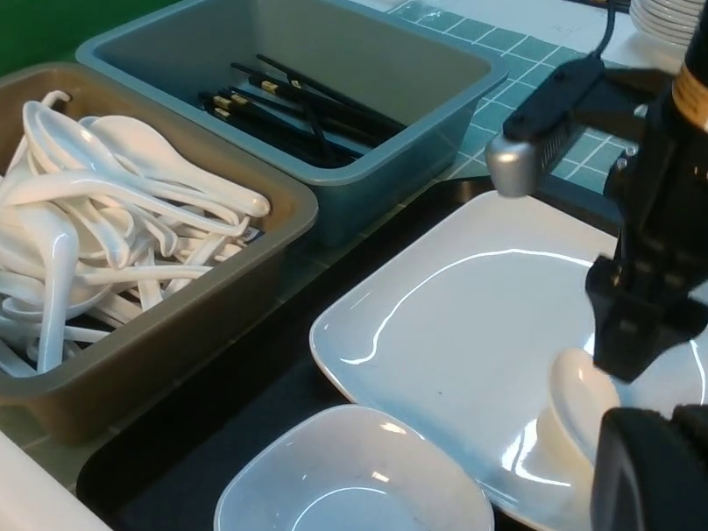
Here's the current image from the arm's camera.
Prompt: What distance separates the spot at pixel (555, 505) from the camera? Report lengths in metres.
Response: 0.431 metres.

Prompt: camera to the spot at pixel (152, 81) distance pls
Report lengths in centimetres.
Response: 71.1 centimetres.

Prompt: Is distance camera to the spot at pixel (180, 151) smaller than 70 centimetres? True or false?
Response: True.

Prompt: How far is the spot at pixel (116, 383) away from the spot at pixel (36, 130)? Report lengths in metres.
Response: 0.206 metres.

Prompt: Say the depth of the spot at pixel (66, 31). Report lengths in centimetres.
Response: 66.4 centimetres.

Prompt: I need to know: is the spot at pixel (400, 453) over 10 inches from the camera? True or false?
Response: True.

